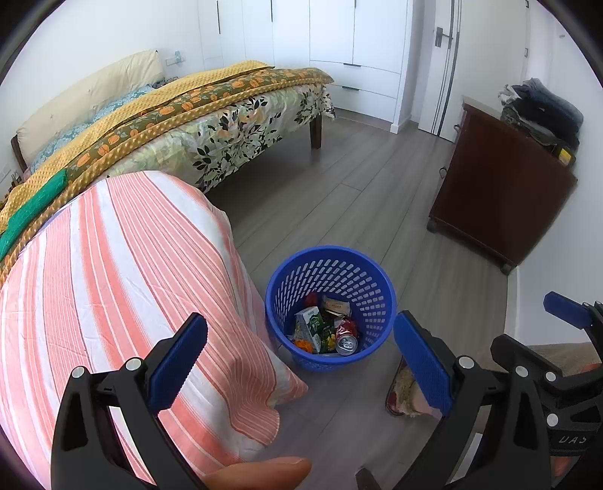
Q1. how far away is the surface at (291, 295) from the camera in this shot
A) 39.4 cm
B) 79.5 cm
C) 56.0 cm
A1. C

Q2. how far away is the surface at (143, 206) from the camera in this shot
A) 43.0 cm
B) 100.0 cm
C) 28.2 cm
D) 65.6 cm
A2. C

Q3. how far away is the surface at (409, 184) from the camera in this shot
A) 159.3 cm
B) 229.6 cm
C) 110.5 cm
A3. C

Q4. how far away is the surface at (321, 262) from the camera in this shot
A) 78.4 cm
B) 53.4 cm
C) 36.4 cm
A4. B

